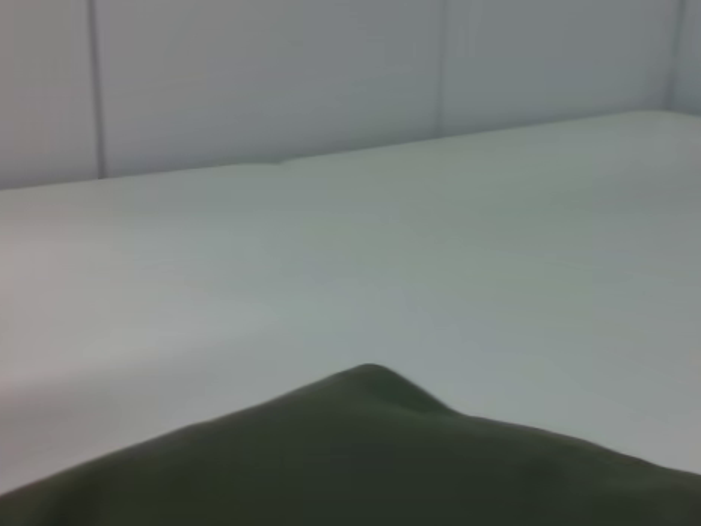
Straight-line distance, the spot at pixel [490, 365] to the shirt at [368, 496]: 13.5 cm.
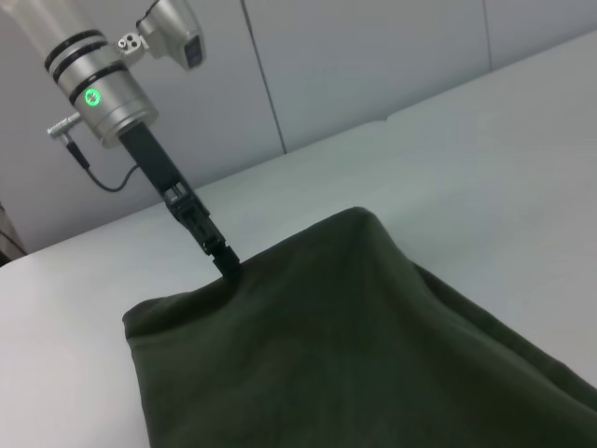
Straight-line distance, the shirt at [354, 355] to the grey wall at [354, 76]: 59.1 cm.
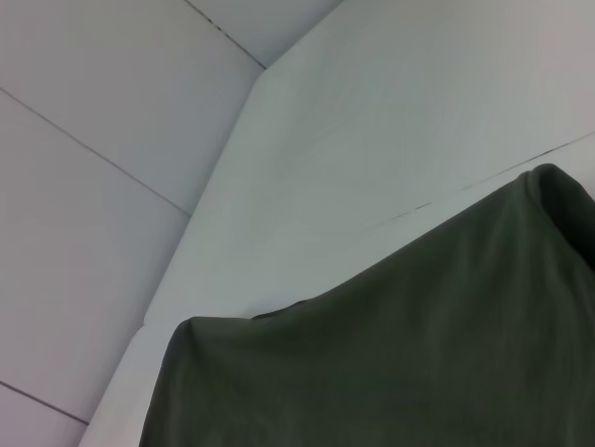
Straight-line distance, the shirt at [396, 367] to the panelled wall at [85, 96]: 83.3 cm.
